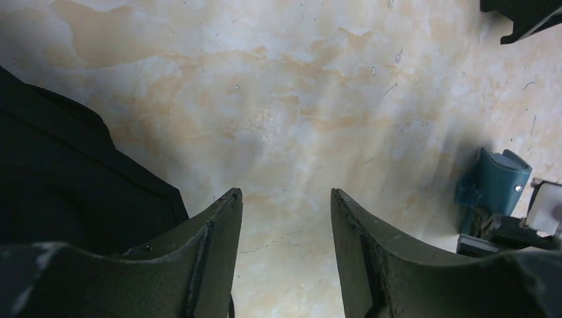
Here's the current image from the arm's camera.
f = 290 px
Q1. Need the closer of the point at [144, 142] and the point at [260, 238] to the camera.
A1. The point at [144, 142]

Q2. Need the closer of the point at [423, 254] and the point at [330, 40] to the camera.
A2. The point at [423, 254]

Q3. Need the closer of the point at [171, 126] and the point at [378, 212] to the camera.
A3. The point at [171, 126]

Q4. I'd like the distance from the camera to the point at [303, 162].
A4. 20.3cm

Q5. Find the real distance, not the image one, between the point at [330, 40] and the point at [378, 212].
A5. 15.0cm

